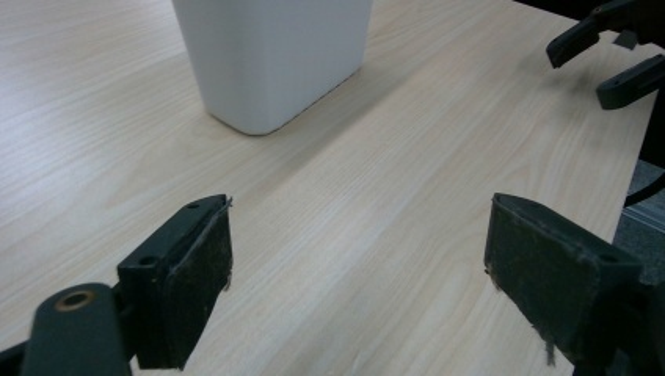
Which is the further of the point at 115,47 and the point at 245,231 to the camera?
the point at 115,47

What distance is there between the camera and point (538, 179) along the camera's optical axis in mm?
233

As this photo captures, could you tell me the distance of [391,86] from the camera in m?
0.30

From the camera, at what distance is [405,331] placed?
0.16 m

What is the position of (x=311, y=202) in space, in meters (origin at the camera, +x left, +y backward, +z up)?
(0.012, -0.207, -0.009)

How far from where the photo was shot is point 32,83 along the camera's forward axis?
0.27 metres

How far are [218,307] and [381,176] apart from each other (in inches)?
4.96

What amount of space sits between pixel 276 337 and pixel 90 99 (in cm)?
23.6

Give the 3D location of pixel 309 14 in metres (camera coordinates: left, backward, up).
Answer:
(0.013, -0.206, 0.105)

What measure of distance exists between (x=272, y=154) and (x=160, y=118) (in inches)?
3.60

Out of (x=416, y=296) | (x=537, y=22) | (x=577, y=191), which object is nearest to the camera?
(x=416, y=296)

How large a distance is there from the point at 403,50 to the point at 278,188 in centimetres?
22.1

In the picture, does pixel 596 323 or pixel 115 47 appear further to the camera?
pixel 115 47

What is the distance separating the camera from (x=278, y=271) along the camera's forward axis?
0.578ft

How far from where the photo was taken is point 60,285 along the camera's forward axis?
163mm

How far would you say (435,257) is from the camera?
0.19m

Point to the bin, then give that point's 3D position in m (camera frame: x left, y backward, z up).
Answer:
(273,63), at (0.034, -0.203, 0.074)

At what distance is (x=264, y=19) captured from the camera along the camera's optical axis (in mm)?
179
